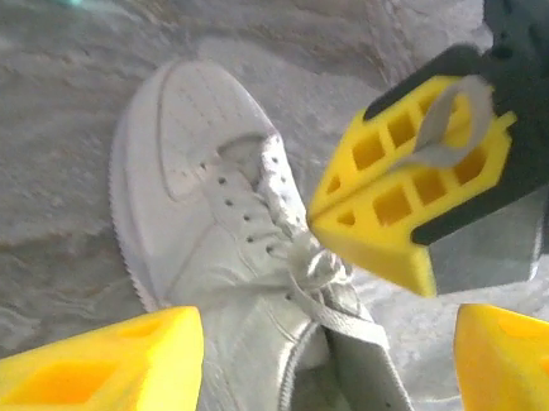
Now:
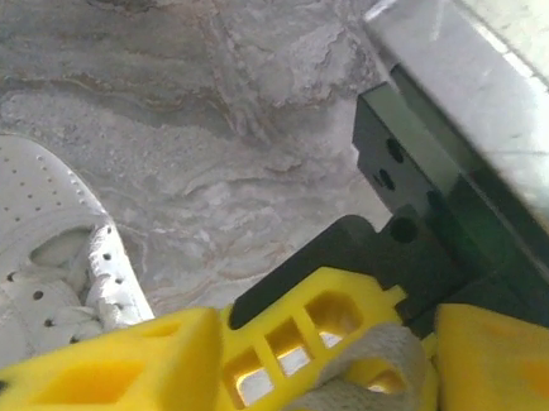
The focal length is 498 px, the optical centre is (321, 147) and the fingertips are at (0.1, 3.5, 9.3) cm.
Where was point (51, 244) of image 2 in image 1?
[233, 144]
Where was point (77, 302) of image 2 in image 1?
[251, 189]
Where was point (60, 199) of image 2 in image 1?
[240, 112]
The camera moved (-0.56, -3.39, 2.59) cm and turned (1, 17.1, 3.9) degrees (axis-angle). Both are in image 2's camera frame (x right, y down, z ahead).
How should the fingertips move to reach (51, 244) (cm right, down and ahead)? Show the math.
Same point in image 1: (233, 144)
Lens distortion: small
Without the rotation = (233, 144) rotated by (-1, -17.1, -3.9) degrees = (66, 165)
Shift in y = 165 - 244 = -79 px
Pixels from centre = 165 - 147 = 18 px
Depth = (focal length * move down - pixels from centre * move ahead) / shift = (498 * (-3.39) - 18 * 2.59) / (-79) = (-1688.22 - 46.62) / (-79) = -1734.84 / (-79) = 22.0 cm
Right of the camera: about -12.1 cm
Down from the camera: about 4.3 cm
From the fingertips = (right, down, depth) - fingertips = (-12.1, 4.3, 22.0) - (0.1, 3.5, 9.3) = (-12.2, 0.8, 12.7) cm
Is that point where the fingertips would close? no
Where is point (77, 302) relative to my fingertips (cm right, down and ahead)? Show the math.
Same point in image 1: (251, 189)
Lens distortion: small
Without the rotation = (251, 189) rotated by (-1, -17.1, -3.9) degrees = (91, 213)
Shift in y = 213 - 302 = -89 px
Pixels from centre = 213 - 147 = 66 px
Depth = (focal length * move down - pixels from centre * move ahead) / shift = (498 * (-3.39) - 66 * 2.59) / (-89) = (-1688.22 - 170.94) / (-89) = -1859.16 / (-89) = 20.9 cm
Right of the camera = (x - centre x) * depth / focal length = (77 - 321) * 20.9 / 498 = -10.2 cm
Down from the camera = (y - centre y) * depth / focal length = (302 - 147) * 20.9 / 498 = 6.5 cm
From the fingertips = (right, down, depth) - fingertips = (-10.2, 6.5, 20.9) - (0.1, 3.5, 9.3) = (-10.3, 3.0, 11.6) cm
Is that point where the fingertips would close? no
